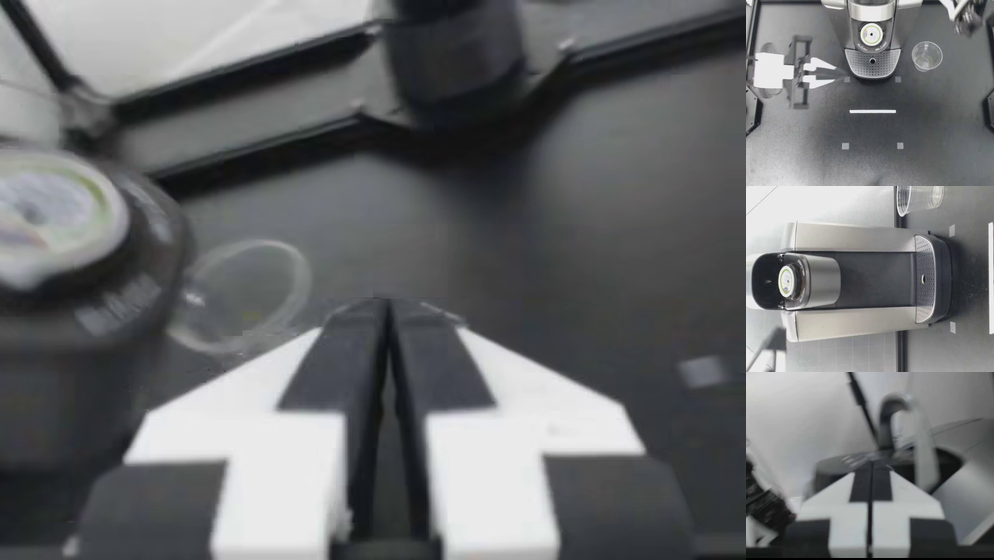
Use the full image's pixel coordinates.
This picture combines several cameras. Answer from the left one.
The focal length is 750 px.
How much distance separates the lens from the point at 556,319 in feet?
1.536

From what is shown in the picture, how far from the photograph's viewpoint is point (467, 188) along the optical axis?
571 mm

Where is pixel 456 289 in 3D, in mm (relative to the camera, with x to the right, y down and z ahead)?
(41, 9, 508)

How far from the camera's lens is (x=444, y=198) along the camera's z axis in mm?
571

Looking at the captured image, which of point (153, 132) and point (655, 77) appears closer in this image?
point (655, 77)

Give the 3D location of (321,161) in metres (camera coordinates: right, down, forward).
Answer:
(-0.065, -0.099, 0.644)

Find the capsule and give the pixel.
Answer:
(53, 214)

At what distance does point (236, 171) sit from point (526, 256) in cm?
29.2

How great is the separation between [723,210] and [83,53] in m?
0.657

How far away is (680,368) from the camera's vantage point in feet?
1.390

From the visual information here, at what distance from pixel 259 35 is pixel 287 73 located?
83mm

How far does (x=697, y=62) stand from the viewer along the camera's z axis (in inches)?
23.37

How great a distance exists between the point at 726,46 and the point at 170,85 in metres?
0.530

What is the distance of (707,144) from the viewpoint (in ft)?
1.745

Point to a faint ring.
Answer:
(237, 293)

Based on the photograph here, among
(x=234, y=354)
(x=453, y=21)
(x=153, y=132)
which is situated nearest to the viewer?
(x=234, y=354)

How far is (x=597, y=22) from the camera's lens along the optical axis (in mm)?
666

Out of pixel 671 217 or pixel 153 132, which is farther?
pixel 153 132

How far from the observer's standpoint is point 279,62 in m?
0.751
